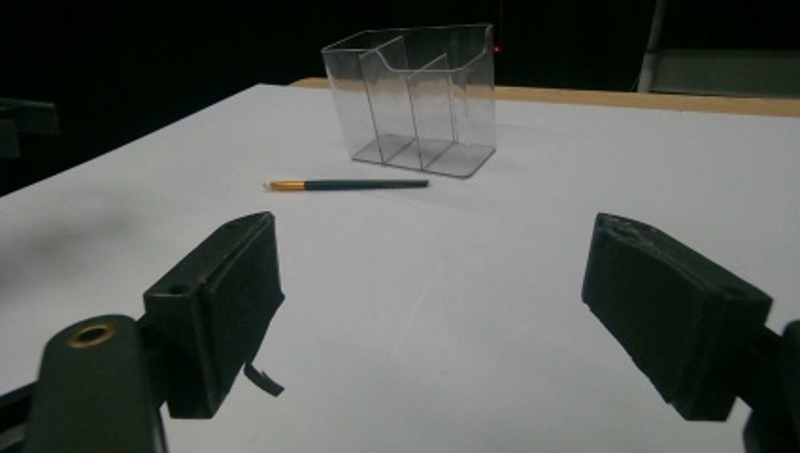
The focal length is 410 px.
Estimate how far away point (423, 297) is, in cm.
23.5
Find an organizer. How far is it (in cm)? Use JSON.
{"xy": [410, 74], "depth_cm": 29.6}
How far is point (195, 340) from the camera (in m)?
0.066
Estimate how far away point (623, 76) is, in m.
1.569
